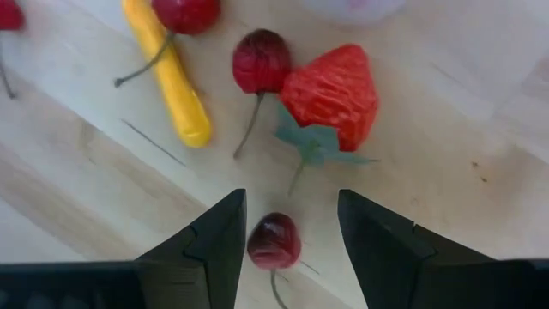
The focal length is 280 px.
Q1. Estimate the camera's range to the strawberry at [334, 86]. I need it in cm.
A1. About 7.9 centimetres.

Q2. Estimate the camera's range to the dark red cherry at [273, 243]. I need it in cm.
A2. About 10.8 centimetres.

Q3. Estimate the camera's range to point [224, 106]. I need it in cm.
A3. About 11.6 centimetres.

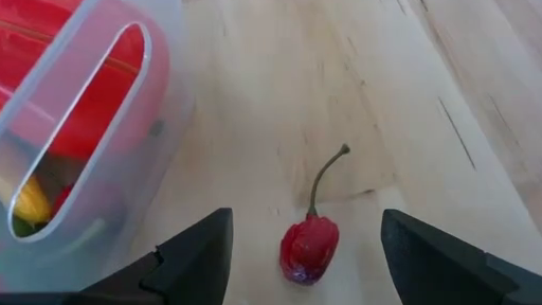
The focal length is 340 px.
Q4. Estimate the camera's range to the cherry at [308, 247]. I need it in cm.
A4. About 11.2 centimetres.

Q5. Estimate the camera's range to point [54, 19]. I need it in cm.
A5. About 9.9 centimetres.

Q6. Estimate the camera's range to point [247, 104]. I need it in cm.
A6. About 15.4 centimetres.

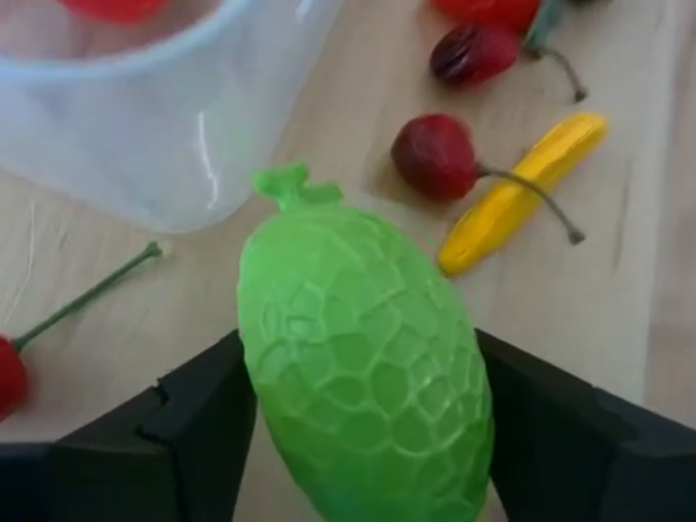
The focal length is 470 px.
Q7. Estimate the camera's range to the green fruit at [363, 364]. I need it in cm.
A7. About 7.0 centimetres.

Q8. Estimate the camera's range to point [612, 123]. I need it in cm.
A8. About 15.4 centimetres.

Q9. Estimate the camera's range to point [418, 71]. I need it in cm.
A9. About 14.8 centimetres.

